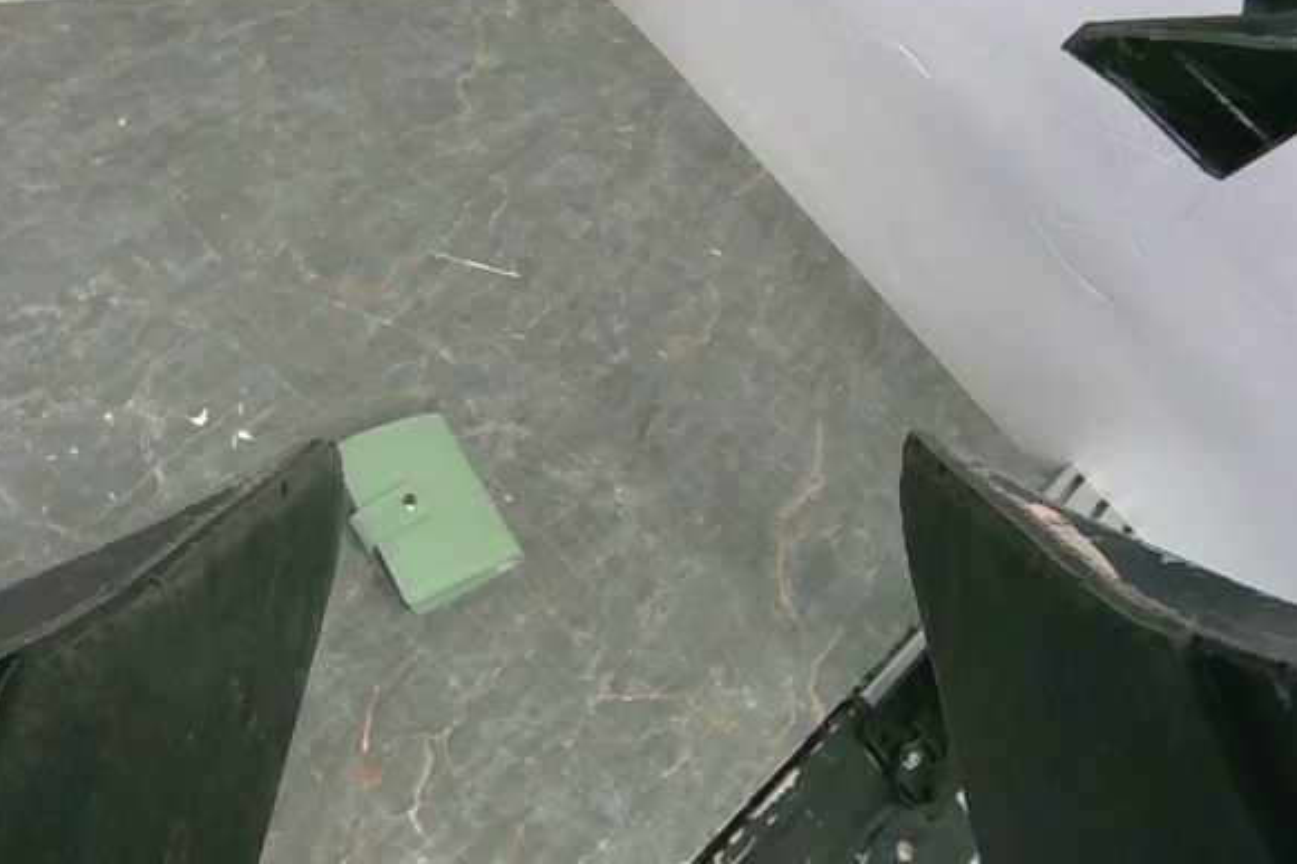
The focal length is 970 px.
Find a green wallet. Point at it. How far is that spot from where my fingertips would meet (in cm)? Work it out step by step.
Where the fingertips would meet: pixel (616, 452), depth ≈ 14.9 cm
Green wallet: pixel (427, 519), depth ≈ 55.0 cm
Forward = object depth − fingertip depth = 55.0 − 14.9 = 40.1 cm
Right of the fingertips ≈ -11.3 cm
Down from the fingertips ≈ 8.8 cm
Straight-line distance = √(forward² + right² + down²) = √(40.1² + (-11.3)² + 8.8²) = 42.6 cm
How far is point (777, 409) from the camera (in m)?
0.754
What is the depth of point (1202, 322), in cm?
76.9
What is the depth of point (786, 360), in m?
0.795
